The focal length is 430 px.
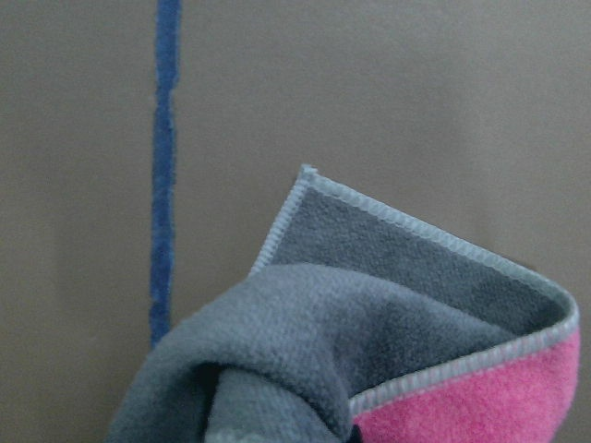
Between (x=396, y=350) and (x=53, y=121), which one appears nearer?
(x=396, y=350)

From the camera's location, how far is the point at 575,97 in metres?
0.173

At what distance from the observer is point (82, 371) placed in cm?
18.6

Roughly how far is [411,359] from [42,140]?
16.8cm

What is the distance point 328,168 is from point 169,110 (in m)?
0.069

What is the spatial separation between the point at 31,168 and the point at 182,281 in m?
0.078

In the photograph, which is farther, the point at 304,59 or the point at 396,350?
the point at 304,59

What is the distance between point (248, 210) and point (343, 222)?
40 millimetres

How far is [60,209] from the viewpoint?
0.178 meters

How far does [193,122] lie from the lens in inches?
6.86

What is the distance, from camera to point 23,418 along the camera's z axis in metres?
0.189

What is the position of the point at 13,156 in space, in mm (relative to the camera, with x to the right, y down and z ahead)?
(-117, -26, 176)

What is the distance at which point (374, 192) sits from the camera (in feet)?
0.582

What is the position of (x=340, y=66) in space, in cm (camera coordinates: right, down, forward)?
(1.8, -6.2, 17.2)

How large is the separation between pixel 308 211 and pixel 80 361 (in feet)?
0.389

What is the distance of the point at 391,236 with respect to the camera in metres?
0.180

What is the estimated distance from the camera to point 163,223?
17.9 cm

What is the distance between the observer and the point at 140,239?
0.180 metres

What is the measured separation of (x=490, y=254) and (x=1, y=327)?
21.2 cm

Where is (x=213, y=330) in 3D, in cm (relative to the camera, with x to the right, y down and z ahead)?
(-2.2, 3.0, 11.6)

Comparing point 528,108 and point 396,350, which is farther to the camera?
point 528,108
